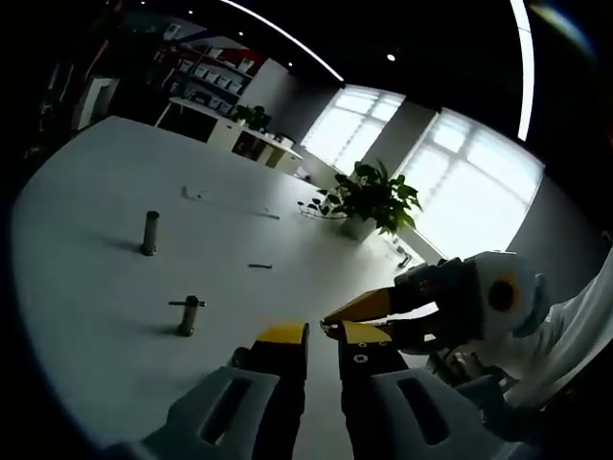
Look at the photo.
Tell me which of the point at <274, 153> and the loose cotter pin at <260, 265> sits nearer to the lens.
loose cotter pin at <260, 265>

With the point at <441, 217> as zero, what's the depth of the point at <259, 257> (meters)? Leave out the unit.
-1.773

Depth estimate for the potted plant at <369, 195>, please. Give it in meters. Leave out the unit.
0.828

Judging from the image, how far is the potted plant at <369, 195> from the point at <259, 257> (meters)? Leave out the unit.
0.585

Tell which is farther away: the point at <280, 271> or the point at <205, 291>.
point at <280, 271>

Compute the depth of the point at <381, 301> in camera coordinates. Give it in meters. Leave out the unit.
0.133

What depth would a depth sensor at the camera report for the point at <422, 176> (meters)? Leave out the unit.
2.379

